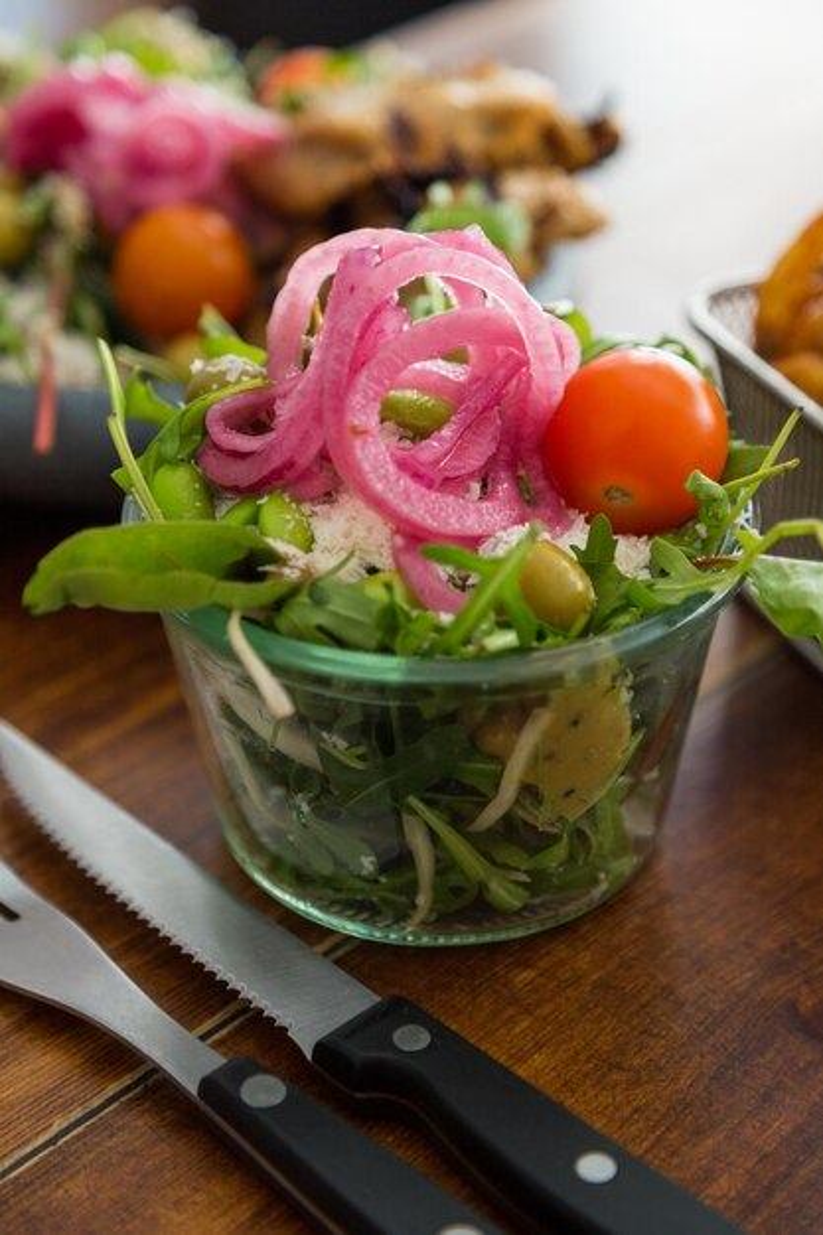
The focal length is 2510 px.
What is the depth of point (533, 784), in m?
0.435
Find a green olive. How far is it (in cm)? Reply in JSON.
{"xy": [555, 586], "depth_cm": 42.2}
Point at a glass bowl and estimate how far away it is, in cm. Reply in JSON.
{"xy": [439, 772], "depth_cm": 43.4}
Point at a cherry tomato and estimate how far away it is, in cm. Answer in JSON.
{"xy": [636, 438], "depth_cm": 44.3}
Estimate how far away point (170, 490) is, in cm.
45.2
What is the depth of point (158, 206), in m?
0.662
